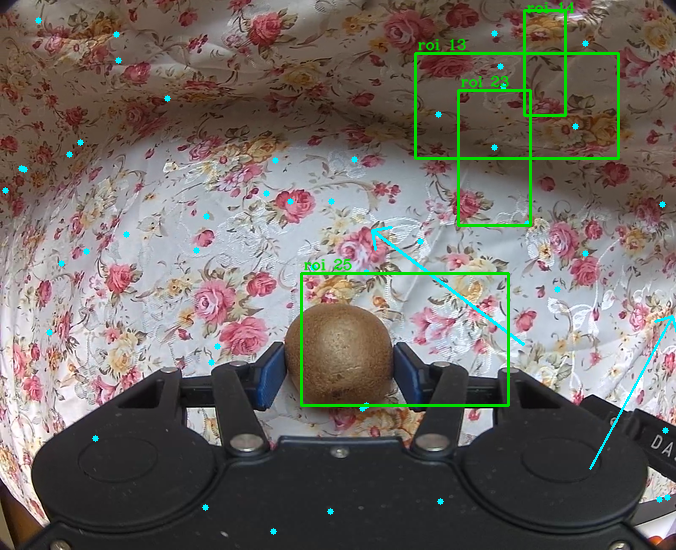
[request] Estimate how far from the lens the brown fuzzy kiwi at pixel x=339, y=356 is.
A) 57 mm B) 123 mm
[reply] B
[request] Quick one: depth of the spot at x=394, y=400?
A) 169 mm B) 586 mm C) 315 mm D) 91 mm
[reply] A
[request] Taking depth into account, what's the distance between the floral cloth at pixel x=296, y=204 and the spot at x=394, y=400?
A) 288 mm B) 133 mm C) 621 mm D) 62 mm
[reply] B
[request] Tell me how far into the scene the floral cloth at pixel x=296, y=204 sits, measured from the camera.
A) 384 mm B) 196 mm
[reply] B
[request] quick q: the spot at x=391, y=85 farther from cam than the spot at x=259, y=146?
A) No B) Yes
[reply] A
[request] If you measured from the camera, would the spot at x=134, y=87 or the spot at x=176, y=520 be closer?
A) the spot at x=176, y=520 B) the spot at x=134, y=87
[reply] A
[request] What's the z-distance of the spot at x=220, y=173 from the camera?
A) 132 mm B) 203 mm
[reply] B
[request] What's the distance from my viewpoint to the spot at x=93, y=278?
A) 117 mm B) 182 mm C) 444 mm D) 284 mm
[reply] B
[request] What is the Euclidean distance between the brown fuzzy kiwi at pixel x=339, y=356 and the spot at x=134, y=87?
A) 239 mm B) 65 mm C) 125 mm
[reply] A
